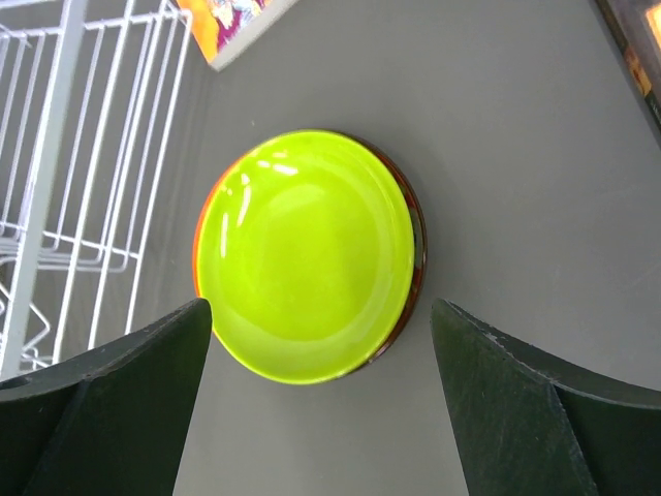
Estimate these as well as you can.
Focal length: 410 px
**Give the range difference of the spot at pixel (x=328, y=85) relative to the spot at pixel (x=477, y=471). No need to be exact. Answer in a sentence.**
The additional distance from the camera to the spot at pixel (x=328, y=85), beyond the spot at pixel (x=477, y=471), is 174 millimeters.

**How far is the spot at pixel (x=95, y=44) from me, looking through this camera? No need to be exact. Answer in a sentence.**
The distance from the camera to the spot at pixel (x=95, y=44) comes out to 384 millimeters.

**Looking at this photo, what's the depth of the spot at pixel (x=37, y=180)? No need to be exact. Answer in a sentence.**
The spot at pixel (x=37, y=180) lies at roughly 217 millimeters from the camera.

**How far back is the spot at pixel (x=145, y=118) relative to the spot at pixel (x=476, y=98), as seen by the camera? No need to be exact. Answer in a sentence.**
Depth-wise, the spot at pixel (x=145, y=118) exceeds the spot at pixel (x=476, y=98) by 113 millimeters.

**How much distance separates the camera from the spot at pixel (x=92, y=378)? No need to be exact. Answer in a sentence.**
The picture puts the spot at pixel (x=92, y=378) at a depth of 77 millimeters.

